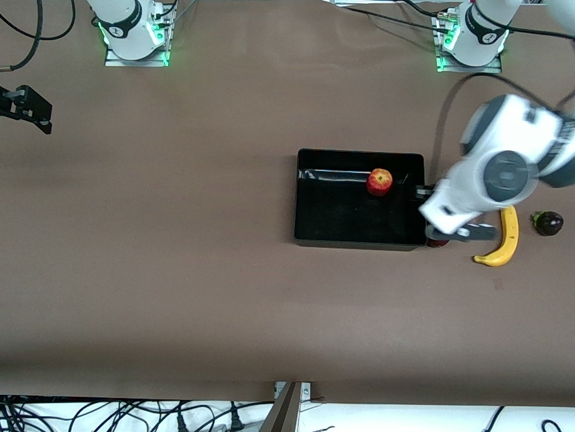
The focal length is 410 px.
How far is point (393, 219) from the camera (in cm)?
109.7
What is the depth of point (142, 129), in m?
1.187
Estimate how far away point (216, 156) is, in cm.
116.1
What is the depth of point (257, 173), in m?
1.143
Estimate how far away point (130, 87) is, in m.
1.234
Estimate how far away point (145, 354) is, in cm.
98.8
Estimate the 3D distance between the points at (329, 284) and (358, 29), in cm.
79.9
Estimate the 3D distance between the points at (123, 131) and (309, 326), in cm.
76.0
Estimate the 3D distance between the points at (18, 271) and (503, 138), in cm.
114.6
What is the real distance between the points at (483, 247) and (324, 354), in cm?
49.7
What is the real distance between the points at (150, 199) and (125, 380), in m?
0.454
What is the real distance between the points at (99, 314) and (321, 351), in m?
0.559
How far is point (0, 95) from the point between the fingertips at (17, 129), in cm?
11.1
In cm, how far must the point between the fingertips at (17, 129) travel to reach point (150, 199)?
44.8
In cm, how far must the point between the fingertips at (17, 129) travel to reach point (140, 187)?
44.8
